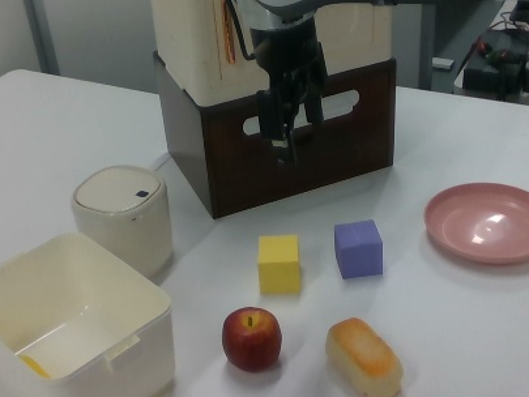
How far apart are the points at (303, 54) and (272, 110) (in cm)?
7.2
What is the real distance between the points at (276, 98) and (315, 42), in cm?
8.1
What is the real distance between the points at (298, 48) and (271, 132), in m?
0.100
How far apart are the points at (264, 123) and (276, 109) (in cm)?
2.6
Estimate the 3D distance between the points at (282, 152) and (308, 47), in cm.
12.9
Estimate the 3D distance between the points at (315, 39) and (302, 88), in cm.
6.0
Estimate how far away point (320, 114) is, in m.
1.015
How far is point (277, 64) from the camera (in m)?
0.901
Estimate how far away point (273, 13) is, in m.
0.860
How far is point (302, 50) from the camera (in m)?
0.894
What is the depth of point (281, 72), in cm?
90.6
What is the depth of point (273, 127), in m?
0.928
